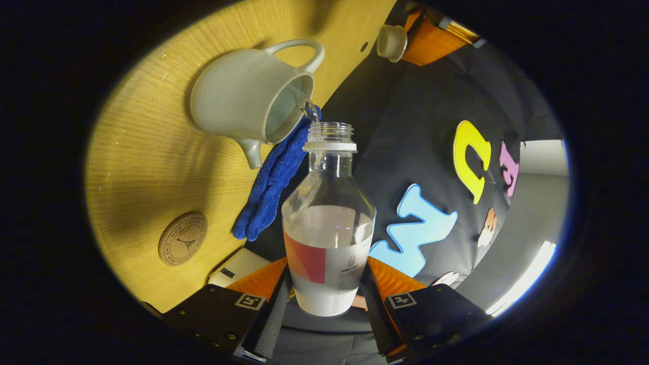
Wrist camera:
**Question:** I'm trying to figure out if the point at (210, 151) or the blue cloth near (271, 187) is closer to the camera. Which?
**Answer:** the point at (210, 151)

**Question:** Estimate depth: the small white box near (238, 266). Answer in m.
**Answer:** 0.282 m

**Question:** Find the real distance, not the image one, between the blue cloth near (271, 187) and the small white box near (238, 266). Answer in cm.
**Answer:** 22.1 cm

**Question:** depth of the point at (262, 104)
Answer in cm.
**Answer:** 7.3 cm

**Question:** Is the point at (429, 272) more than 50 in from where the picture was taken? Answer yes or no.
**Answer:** no

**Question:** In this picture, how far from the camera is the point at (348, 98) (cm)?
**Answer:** 42.2 cm

